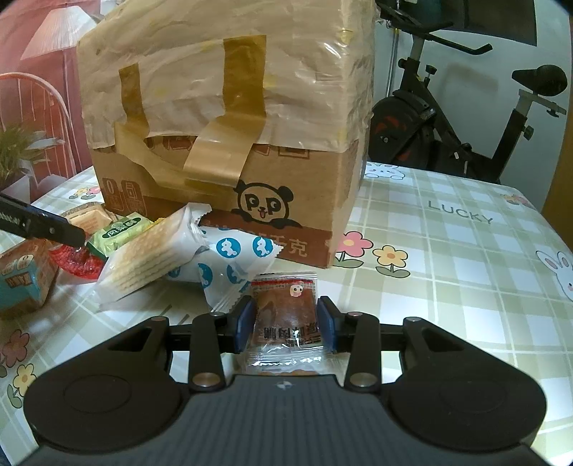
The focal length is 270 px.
Depth-wise, pixel (416,339) or pixel (291,157): which comes first? Answer: Pixel (416,339).
Depth-wise, pixel (370,151) or pixel (309,151): which comes first? Answer: Pixel (309,151).
Depth-wise, pixel (354,74) or pixel (88,112): which comes first? Answer: Pixel (354,74).
Looking at this photo, what's the depth of pixel (411,288)? Give it in meters. Answer: 0.182 m.
How far are pixel (291,157) and pixel (370,151) from each other? Give it in meters. Answer: 1.414 m.
